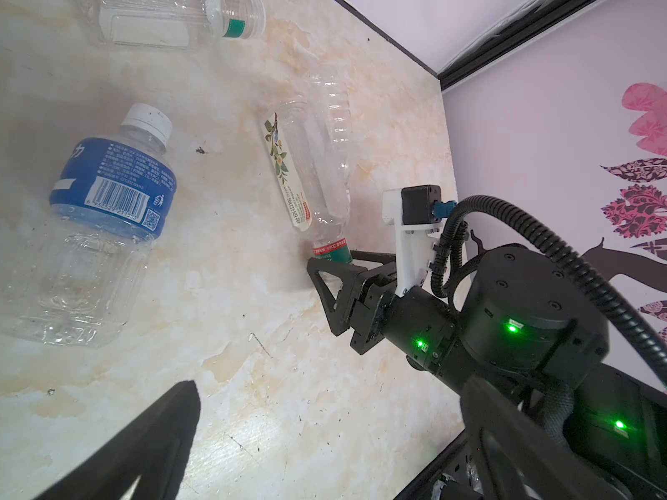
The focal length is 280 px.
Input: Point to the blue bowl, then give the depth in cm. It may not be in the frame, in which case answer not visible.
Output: not visible
Input: Of the two, pixel [255, 31] and pixel [342, 403], which one is farther back?
Output: pixel [342, 403]
Input: Is there a blue-label bottle in this image? (Y/N)
Output: Y
